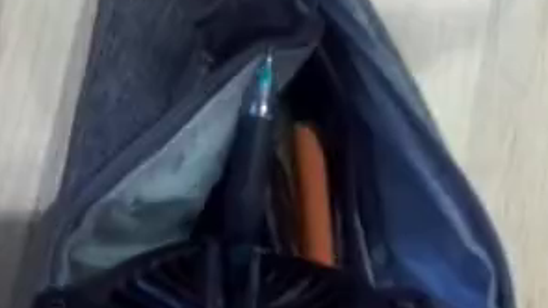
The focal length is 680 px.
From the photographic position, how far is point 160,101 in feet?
0.701

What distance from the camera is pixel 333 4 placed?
0.206 m

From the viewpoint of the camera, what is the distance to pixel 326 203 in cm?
21.6

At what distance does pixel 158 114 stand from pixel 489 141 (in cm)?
18.0

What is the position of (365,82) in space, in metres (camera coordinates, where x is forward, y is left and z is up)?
(0.212, -0.027, 0.022)

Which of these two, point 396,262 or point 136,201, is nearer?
point 136,201

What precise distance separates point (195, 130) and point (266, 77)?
25 mm

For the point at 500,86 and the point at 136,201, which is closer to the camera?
the point at 136,201

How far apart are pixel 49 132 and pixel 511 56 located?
222 mm

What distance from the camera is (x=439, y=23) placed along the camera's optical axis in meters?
0.320

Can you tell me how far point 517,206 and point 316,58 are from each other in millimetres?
169

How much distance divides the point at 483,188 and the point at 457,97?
44 millimetres

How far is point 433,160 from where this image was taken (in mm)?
209

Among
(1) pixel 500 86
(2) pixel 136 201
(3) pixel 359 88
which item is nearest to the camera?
(2) pixel 136 201

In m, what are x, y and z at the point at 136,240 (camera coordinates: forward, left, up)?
(0.192, 0.040, -0.025)

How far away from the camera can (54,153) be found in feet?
0.771

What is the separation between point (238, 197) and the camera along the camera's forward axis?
193 mm

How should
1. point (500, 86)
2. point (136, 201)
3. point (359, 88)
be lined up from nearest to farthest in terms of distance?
point (136, 201) → point (359, 88) → point (500, 86)

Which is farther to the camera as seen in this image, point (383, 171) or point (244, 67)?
point (383, 171)

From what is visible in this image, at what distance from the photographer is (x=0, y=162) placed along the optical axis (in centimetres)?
22.6

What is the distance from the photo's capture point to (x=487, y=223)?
0.211 metres

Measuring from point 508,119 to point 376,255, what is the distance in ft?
0.487

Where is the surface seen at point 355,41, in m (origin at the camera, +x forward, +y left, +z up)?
(0.207, -0.024, 0.033)
